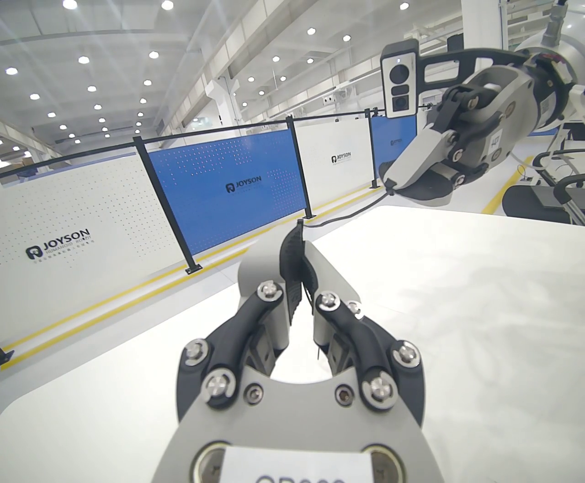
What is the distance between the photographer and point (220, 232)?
7.208 feet

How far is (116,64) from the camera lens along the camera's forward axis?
3704 mm

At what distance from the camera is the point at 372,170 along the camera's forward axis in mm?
3335

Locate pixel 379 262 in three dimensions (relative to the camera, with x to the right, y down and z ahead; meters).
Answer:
(0.166, 0.041, 0.438)

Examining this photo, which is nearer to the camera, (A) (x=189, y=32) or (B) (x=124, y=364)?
(B) (x=124, y=364)

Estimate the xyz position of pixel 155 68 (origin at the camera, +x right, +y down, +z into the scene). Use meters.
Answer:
(-2.905, -3.563, 4.239)

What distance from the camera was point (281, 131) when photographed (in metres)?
2.408

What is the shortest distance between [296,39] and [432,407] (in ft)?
19.639

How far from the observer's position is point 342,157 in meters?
2.967

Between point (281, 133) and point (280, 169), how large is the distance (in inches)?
15.34

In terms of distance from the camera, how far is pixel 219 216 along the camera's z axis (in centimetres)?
216.0

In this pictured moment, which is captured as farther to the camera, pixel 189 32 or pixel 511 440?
pixel 189 32

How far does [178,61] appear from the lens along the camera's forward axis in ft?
13.974

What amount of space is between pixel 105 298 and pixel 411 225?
224.7 cm

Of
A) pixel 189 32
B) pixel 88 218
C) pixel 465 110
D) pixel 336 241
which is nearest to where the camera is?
pixel 465 110

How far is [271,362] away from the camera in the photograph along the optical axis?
9.4cm

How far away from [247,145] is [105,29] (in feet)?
11.161

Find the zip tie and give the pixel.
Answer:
(352,215)
